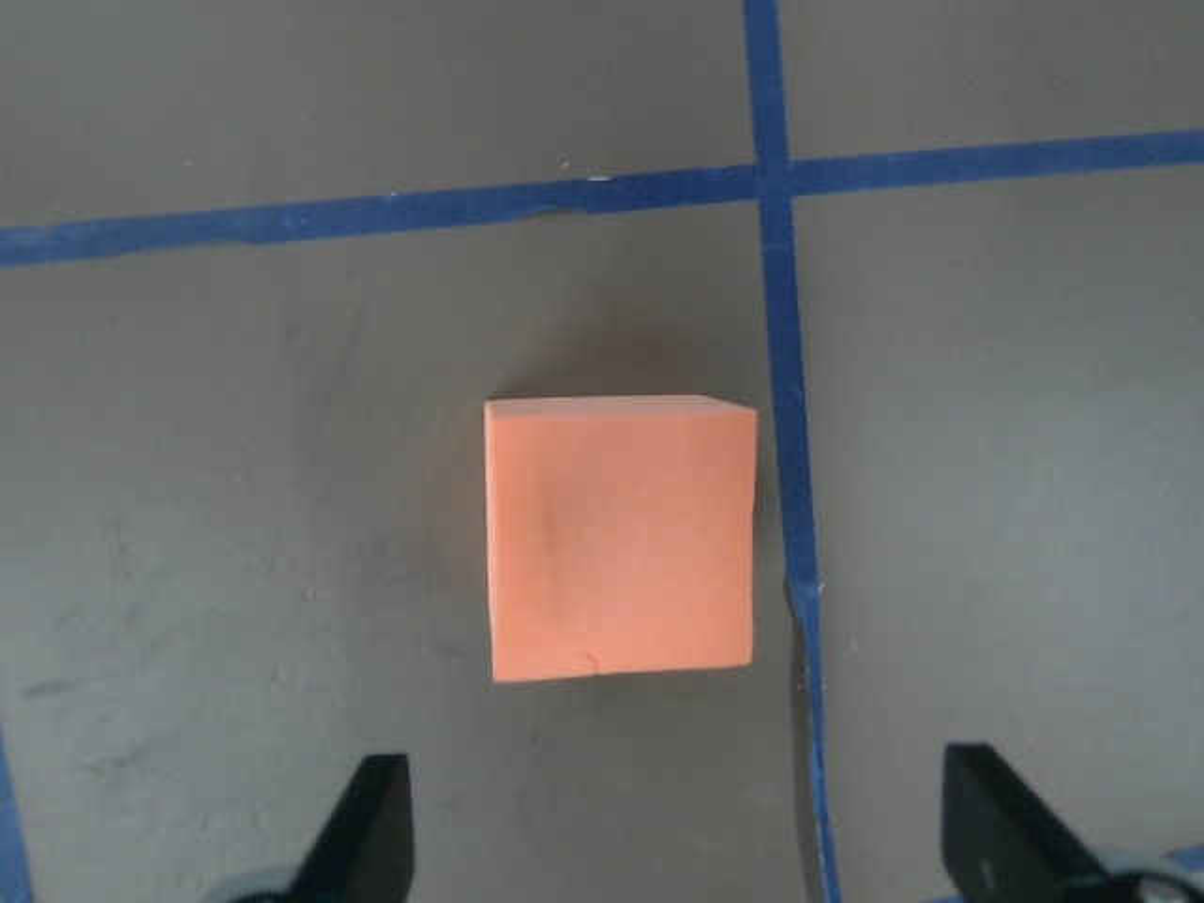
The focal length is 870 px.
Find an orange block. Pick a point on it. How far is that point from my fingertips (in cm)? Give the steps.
Where the fingertips would meet: at (671, 769), depth ≈ 16.0 cm
Orange block: at (621, 497), depth ≈ 19.5 cm
Ahead = object depth - fingertip depth = 19.5 - 16.0 = 3.5 cm
Right of the fingertips ≈ -0.8 cm
Down from the fingertips ≈ -4.8 cm
Straight-line distance = √(ahead² + right² + down²) = √(3.5² + (-0.8)² + (-4.8)²) = 6.0 cm
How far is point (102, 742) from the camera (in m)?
0.246
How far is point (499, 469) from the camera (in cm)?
19.1
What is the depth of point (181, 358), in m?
0.234
